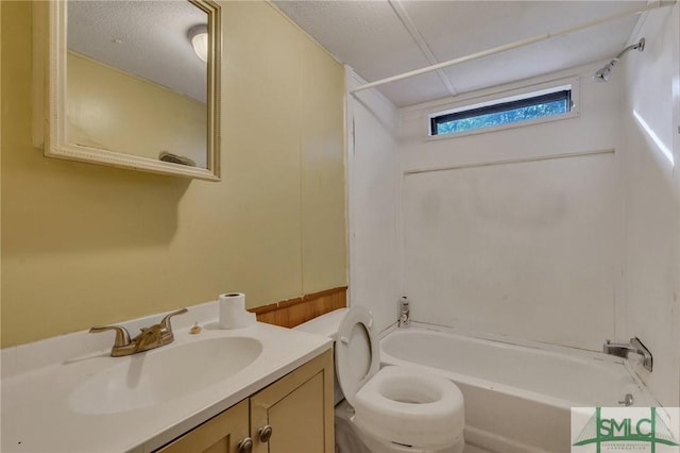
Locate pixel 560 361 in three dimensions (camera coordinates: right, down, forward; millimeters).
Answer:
(1484, 905, 2014)

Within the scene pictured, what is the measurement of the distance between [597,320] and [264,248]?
87.5 inches

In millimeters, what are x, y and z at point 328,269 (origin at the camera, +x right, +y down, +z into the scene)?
(-68, 261, 1813)

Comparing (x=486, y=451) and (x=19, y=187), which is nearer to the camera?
(x=19, y=187)

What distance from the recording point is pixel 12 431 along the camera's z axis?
22.3 inches

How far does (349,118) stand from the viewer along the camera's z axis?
201cm

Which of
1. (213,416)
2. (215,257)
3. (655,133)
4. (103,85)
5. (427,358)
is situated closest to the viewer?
(213,416)

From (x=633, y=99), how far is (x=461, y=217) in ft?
3.94

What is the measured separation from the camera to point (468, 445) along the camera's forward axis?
1.60 meters

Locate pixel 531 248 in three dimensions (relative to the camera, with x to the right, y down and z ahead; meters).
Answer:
(1.41, 0.16, 2.20)

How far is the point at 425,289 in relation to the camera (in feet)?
8.54

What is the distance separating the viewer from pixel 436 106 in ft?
8.36

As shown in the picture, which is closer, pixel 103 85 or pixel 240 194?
pixel 103 85

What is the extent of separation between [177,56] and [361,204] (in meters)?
1.39

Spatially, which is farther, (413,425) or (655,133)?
(655,133)

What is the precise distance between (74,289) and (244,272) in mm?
568

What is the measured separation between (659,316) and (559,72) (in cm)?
166

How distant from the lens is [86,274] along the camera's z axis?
2.81 ft

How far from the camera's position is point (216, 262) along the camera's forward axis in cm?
119

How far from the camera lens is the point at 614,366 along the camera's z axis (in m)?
1.86

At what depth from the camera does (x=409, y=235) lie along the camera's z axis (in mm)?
2682

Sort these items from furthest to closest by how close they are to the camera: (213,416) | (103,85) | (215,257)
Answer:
(215,257)
(103,85)
(213,416)

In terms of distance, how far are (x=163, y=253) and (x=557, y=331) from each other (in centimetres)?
248
